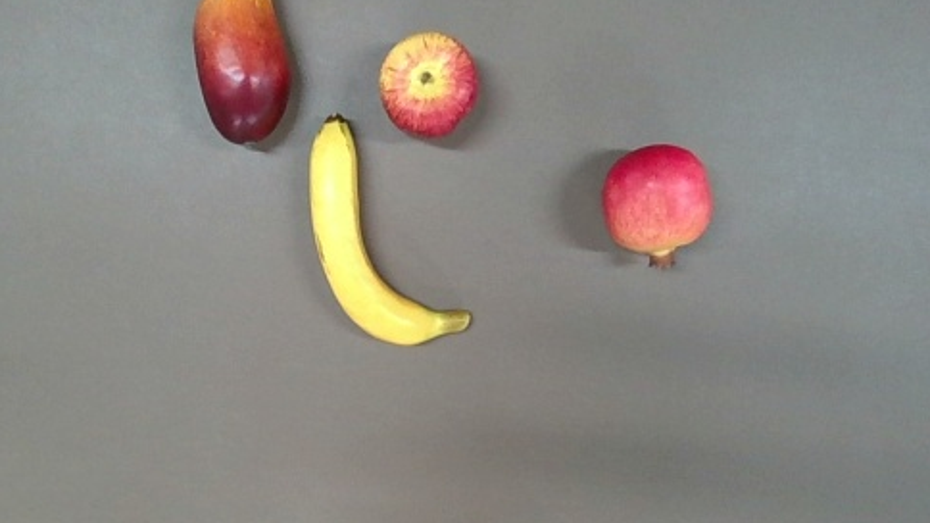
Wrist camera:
**To slide the mango away from the apple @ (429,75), which way should I push it, right or left, from the camera's view?**
Left.

**Hauling the banana over to the mango, which side of the banana is the leading side, left or right?**
Left.

